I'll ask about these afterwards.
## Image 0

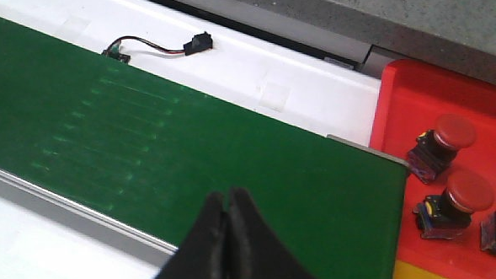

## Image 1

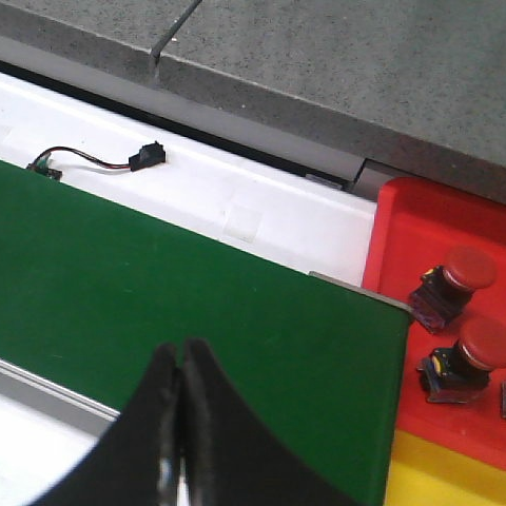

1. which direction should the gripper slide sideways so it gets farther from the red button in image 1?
Left
